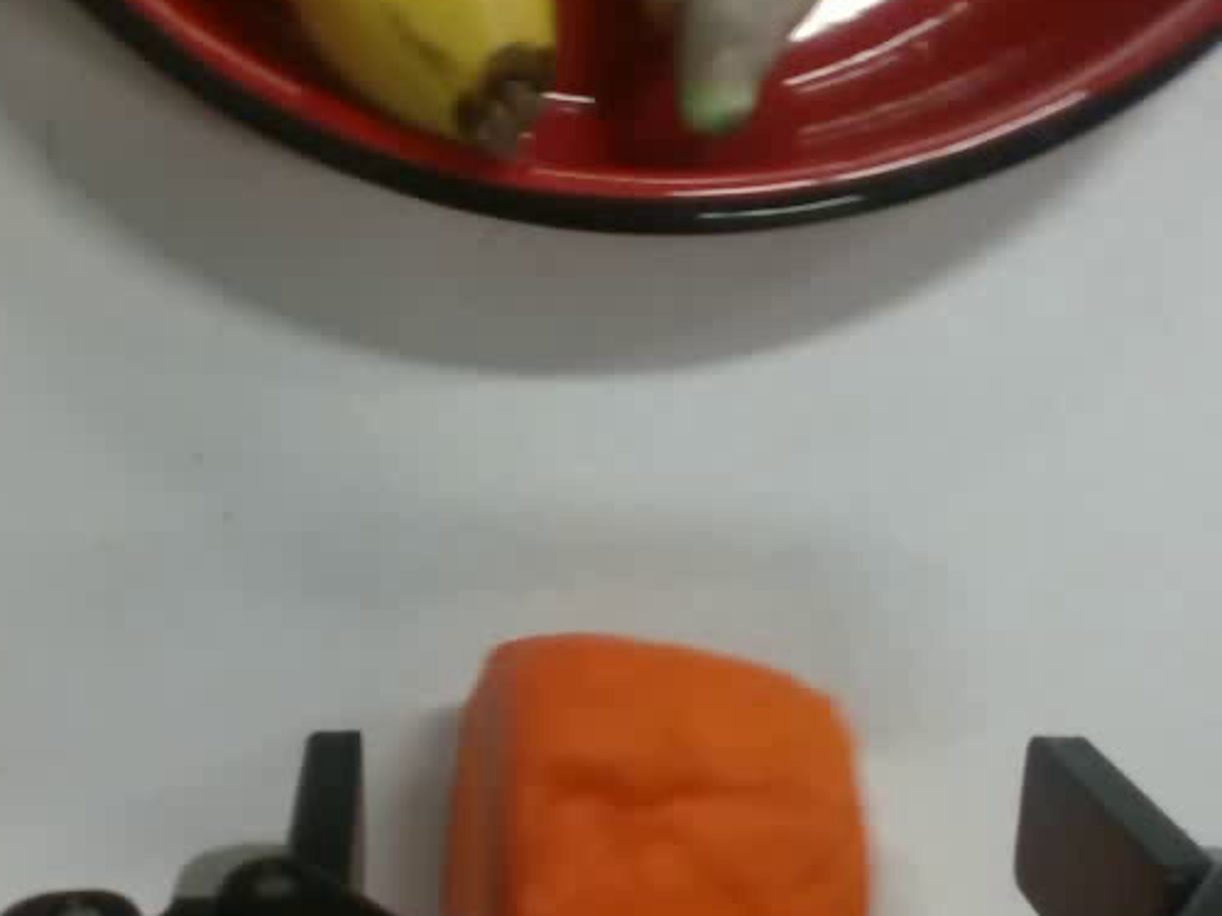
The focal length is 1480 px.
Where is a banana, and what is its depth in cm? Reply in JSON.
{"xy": [434, 15], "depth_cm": 19.2}
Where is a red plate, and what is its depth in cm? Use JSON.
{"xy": [963, 47], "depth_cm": 23.8}
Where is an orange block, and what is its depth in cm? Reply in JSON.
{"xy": [659, 841], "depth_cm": 17.7}
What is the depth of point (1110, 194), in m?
0.248
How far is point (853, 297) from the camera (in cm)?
24.4
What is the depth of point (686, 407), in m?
0.241
